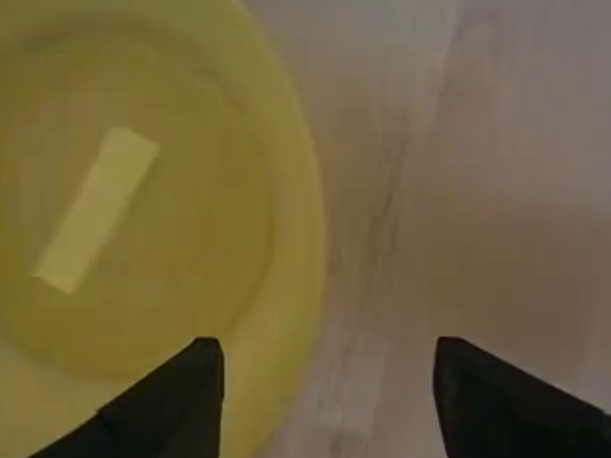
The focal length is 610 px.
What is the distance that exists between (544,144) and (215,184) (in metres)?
0.069

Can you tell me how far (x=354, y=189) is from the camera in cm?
13.3

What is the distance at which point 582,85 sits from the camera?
124mm

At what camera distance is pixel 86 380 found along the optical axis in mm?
145

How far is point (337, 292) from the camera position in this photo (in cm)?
13.6

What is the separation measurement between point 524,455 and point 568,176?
0.069m

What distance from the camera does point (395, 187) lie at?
0.131 meters

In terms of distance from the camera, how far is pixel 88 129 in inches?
5.29

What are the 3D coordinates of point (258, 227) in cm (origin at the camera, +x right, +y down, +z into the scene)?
(-1.1, 0.0, 13.5)

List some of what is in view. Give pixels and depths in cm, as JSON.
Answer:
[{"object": "yellow bowl", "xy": [17, 215], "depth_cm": 14.0}]

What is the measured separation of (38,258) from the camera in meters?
0.141

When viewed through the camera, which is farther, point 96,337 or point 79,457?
point 96,337

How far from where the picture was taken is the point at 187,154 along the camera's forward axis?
0.133 meters

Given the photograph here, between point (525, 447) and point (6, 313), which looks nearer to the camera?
point (525, 447)

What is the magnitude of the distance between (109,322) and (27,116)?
0.051 metres

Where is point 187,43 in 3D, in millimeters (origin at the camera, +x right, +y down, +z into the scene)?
(-25, -39, 130)

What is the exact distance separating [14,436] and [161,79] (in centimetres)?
9.7
